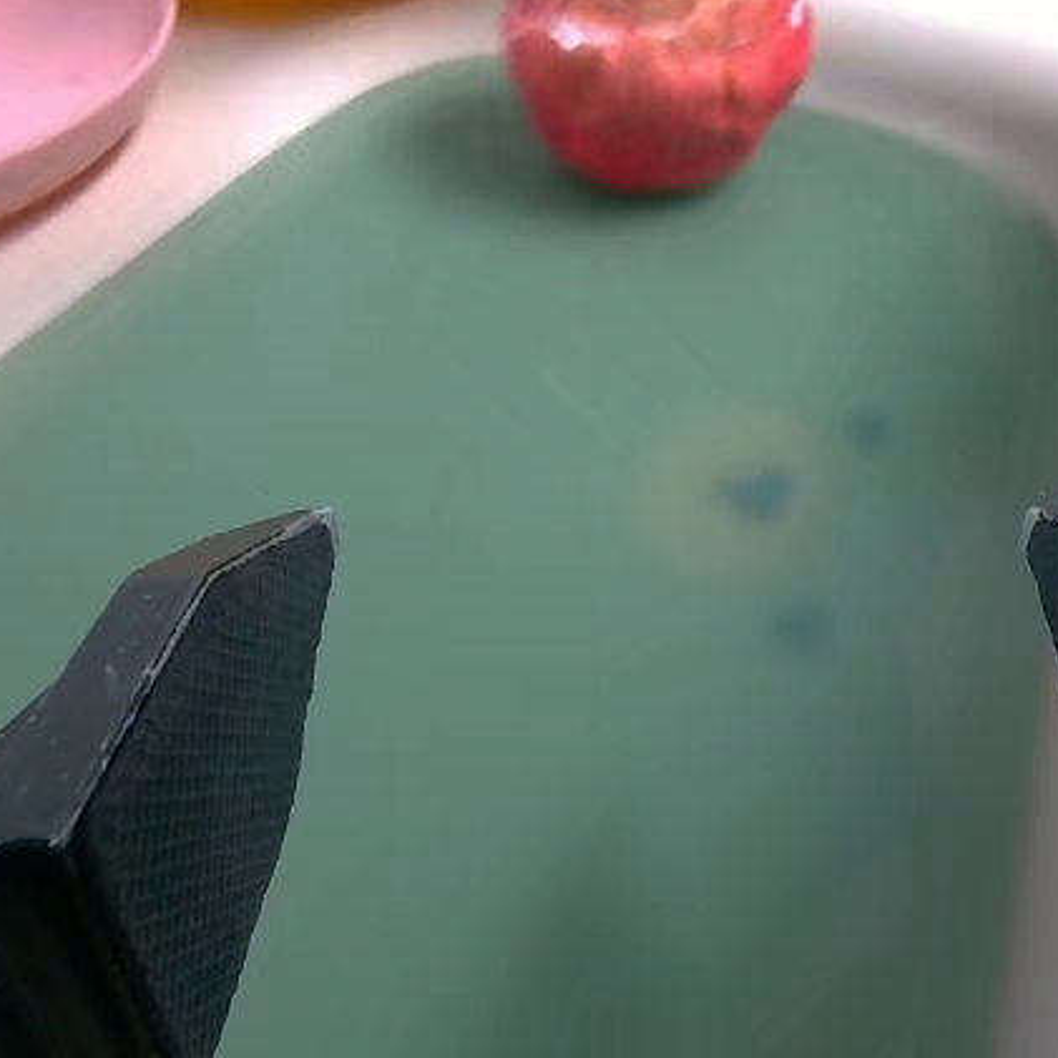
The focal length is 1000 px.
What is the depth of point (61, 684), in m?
0.07
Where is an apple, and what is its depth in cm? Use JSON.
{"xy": [659, 26], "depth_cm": 22.7}
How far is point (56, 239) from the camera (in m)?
0.24
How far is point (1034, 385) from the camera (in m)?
0.22
